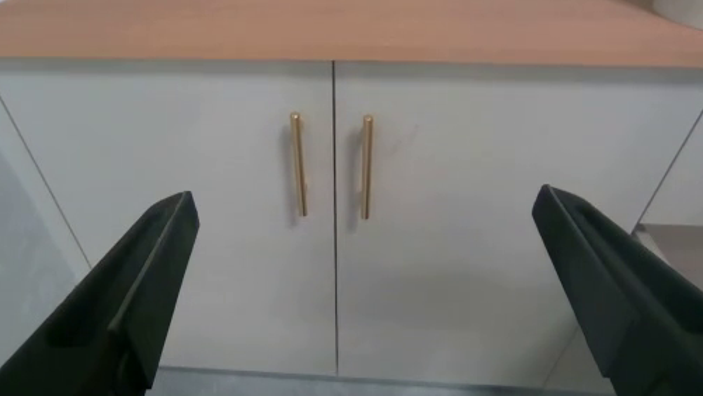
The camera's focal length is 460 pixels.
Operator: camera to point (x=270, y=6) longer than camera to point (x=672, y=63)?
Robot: yep
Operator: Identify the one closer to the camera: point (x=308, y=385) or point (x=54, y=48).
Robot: point (x=54, y=48)
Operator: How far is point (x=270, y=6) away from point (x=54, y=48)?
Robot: 23.5 centimetres
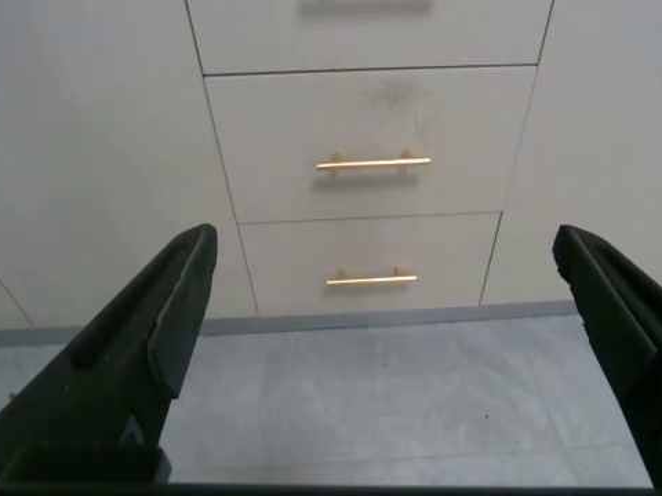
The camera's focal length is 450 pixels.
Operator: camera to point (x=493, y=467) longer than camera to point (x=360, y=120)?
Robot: yep
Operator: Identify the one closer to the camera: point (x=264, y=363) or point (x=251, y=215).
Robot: point (x=251, y=215)
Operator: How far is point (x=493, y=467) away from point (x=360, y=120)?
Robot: 56.3 centimetres
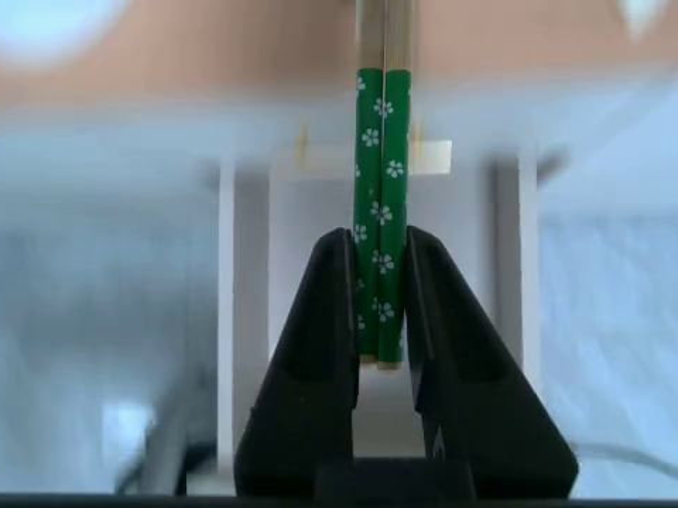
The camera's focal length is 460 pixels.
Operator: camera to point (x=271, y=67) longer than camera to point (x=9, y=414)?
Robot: nope
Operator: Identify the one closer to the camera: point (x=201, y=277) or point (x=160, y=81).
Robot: point (x=160, y=81)
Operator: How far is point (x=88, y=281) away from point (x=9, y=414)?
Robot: 42.4 centimetres
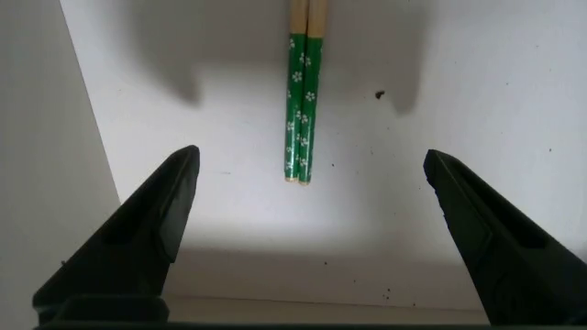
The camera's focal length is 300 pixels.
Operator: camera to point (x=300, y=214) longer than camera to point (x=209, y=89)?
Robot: yep
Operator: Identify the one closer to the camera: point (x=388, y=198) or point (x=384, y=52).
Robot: point (x=384, y=52)
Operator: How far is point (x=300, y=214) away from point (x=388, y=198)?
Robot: 5.6 centimetres
